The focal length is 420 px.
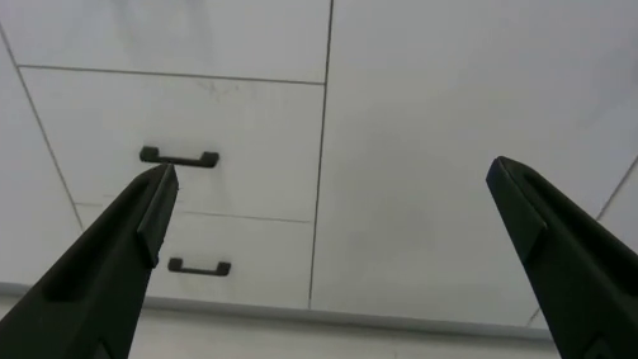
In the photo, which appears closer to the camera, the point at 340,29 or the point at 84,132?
the point at 340,29

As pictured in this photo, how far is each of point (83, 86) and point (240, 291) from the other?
1.315 feet

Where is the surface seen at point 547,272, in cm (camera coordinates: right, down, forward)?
(5.6, 2.3, 10.4)

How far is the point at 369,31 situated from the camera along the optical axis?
18.02 inches

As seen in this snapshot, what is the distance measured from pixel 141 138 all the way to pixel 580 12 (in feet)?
1.707

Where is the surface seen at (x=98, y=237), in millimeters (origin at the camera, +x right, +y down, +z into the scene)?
(-51, 14, 96)

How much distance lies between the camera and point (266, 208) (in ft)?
1.995

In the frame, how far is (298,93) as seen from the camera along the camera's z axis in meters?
0.502

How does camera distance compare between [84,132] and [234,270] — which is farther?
[234,270]

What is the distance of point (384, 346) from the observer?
805mm

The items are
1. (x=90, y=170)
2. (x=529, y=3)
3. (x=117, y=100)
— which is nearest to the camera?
(x=529, y=3)

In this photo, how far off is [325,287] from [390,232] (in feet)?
0.528

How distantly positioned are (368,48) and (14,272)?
735 mm

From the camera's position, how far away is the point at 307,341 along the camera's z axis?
0.799m

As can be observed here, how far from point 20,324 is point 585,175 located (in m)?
0.627

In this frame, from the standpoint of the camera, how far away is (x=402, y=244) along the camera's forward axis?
2.096ft

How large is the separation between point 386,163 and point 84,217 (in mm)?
469

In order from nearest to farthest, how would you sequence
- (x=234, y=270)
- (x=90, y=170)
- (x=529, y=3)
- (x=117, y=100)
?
(x=529, y=3), (x=117, y=100), (x=90, y=170), (x=234, y=270)

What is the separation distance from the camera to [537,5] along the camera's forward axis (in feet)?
1.437

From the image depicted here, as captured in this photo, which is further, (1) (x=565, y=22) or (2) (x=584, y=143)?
(2) (x=584, y=143)

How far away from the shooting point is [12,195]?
2.072 ft

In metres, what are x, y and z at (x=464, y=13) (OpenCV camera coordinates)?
(0.148, -0.168, 0.444)

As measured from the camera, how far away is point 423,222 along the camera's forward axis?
0.611 m
